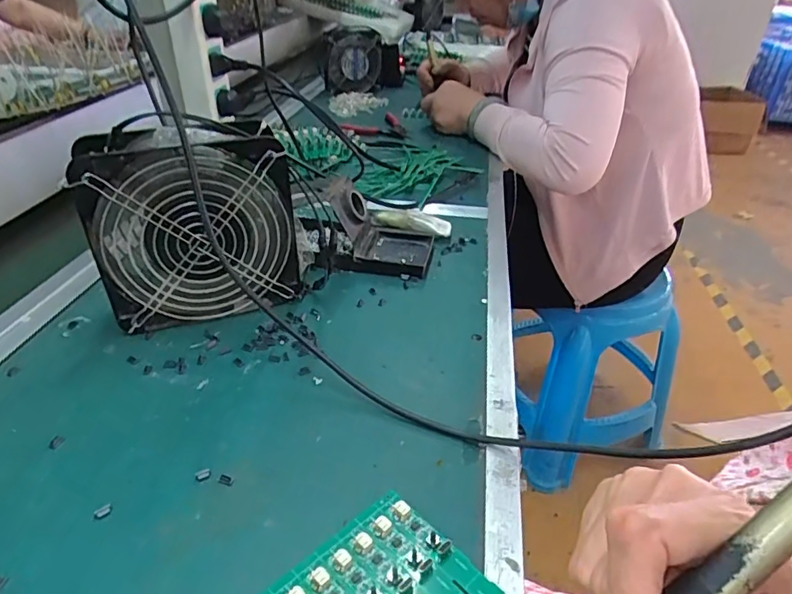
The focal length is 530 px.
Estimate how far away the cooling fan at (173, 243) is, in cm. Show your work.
Edges: (84, 232), (290, 193)
Real size ≈ 17.1 cm
Size in the image = √((290 - 84)² + (232 - 193)²) = 210 px
Depth = focal length × real size / size in the image = 530 × 17.1 / 210 = 43.2 cm
